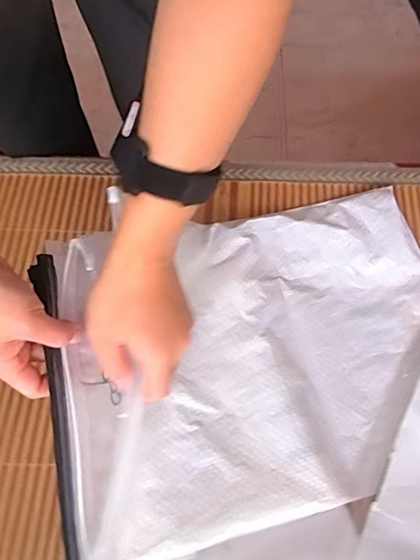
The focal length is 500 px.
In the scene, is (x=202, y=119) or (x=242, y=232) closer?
(x=202, y=119)

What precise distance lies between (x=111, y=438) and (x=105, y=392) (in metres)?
0.037

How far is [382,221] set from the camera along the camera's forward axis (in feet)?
1.751

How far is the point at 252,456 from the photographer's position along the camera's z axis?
1.388ft

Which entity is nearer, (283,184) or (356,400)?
(356,400)

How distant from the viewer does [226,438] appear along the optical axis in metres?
0.430

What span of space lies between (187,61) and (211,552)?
354 mm

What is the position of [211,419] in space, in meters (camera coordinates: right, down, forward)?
(0.002, 0.122, 0.438)

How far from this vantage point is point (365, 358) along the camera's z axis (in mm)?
477

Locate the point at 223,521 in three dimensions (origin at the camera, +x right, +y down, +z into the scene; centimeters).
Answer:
(1.1, 19.1, 39.4)

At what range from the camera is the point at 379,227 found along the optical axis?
1.742 feet

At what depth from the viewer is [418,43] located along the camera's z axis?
126.2 cm

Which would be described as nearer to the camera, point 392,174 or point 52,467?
point 52,467

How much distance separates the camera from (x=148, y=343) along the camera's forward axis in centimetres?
35.1

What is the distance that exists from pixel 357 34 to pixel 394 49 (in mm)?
105

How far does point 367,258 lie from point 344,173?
0.382 feet

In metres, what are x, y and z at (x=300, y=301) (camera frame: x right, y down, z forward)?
(0.092, 0.022, 0.499)

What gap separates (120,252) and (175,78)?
11.6 cm

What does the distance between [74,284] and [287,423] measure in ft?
0.714

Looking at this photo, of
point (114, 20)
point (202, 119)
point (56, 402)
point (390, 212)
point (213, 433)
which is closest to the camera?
point (202, 119)

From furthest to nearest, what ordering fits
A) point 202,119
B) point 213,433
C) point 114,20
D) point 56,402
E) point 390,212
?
point 390,212 > point 114,20 > point 213,433 > point 56,402 > point 202,119

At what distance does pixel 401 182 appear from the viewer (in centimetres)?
56.6

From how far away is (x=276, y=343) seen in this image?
1.542 ft
